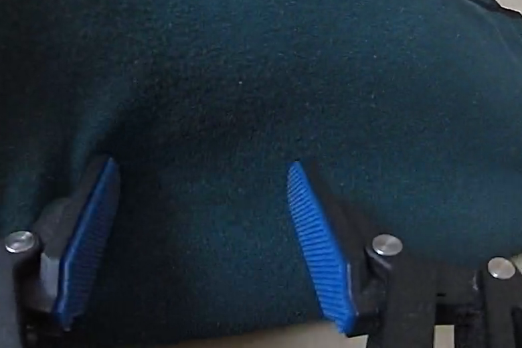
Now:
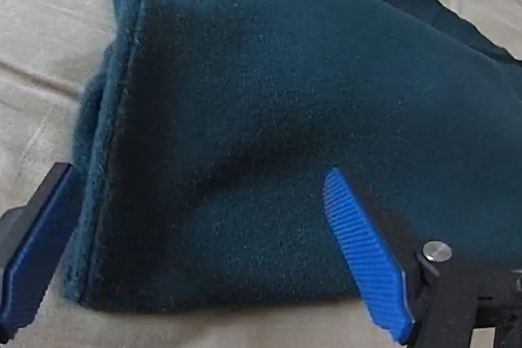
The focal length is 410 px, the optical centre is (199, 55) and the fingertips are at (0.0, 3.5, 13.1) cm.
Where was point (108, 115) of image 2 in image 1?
out of view
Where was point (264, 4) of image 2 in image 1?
out of view
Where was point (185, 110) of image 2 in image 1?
[49, 74]
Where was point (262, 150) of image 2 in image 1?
[156, 134]
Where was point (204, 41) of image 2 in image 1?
out of view
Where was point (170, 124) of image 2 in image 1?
[32, 95]
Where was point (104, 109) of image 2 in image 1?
out of view
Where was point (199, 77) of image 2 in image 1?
[78, 28]
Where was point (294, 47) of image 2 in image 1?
out of view
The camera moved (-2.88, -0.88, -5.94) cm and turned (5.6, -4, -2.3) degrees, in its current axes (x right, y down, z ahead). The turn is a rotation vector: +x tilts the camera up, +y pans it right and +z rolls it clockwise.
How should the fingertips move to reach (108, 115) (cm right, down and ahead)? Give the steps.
In image 1: out of view, so can't triangulate
Depth ≈ 16.3 cm
Right of the camera = (x − centre x) × depth / focal length = (108 − 199) × 16.3 / 410 = -3.6 cm
Down from the camera = (y − centre y) × depth / focal length = (115 − 55) × 16.3 / 410 = 2.4 cm
Offset = (right, down, depth) − fingertips = (-3.6, 2.4, 16.3) − (0.0, 3.5, 13.1) = (-3.6, -1.1, 3.2) cm
Between the fingers? no
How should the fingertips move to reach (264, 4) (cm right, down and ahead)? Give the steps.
In image 1: out of view, so can't triangulate
Depth ≈ 24.9 cm
Right of the camera = (x − centre x) × depth / focal length = (264 − 199) × 24.9 / 410 = 3.9 cm
Down from the camera = (y − centre y) × depth / focal length = (4 − 55) × 24.9 / 410 = -3.1 cm
Offset = (right, down, depth) − fingertips = (3.9, -3.1, 24.9) − (0.0, 3.5, 13.1) = (3.9, -6.6, 11.8) cm
Between the fingers? no
